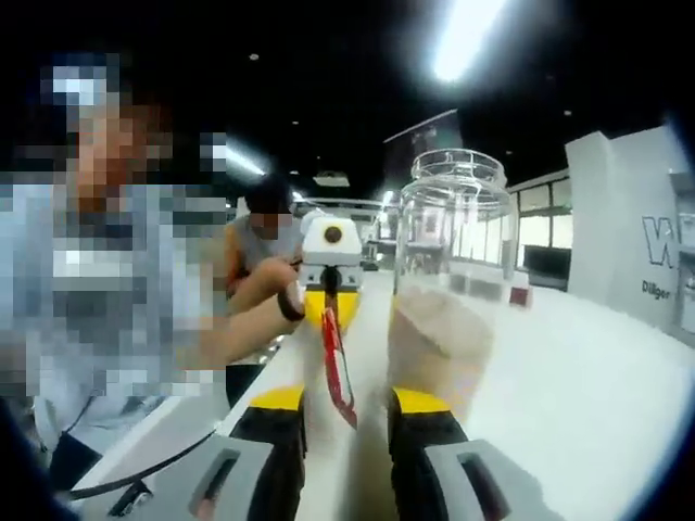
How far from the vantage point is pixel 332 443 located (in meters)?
0.11

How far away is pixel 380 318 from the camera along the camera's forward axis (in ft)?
1.21

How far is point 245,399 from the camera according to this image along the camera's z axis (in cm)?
14.2

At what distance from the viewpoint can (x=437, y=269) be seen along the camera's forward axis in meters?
0.11

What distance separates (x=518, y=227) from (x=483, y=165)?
15.632 ft

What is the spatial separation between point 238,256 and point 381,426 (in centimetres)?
93.4

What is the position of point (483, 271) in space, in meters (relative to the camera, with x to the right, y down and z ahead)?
(0.068, -0.004, 0.103)

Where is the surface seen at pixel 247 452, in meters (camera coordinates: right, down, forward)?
(-0.033, 0.055, 0.053)

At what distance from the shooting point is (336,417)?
0.14 m

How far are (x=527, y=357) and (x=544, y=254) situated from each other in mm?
3677

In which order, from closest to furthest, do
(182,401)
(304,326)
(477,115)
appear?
1. (182,401)
2. (304,326)
3. (477,115)

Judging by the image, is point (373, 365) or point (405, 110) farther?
point (405, 110)

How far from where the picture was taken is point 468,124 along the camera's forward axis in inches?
85.65

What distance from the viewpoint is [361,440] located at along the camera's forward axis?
0.12 m

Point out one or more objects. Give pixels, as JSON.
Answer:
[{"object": "tall glass cup", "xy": [451, 250]}, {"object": "pouch", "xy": [336, 373]}]

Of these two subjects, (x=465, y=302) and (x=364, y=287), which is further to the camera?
(x=364, y=287)

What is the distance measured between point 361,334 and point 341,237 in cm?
13.3

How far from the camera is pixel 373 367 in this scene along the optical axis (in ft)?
0.71
